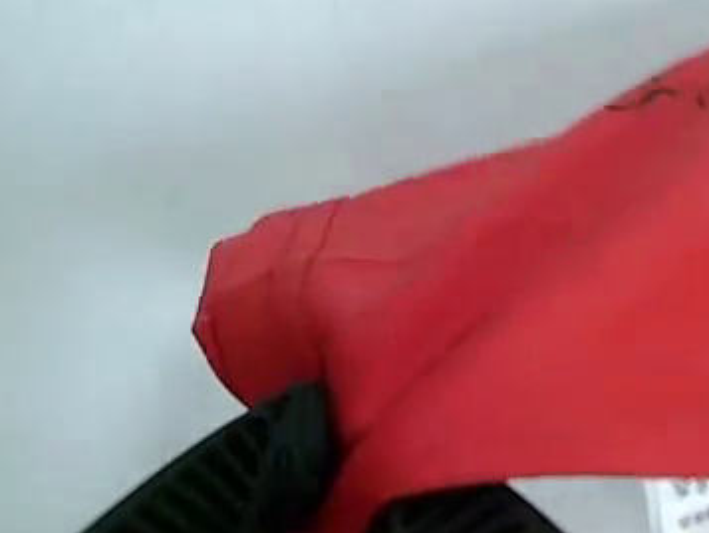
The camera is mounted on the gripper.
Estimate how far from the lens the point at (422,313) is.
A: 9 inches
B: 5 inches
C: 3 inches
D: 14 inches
B
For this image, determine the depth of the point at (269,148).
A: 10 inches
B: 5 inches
A
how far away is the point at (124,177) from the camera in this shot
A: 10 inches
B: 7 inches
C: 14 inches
A
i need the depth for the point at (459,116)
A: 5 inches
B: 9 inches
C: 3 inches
B
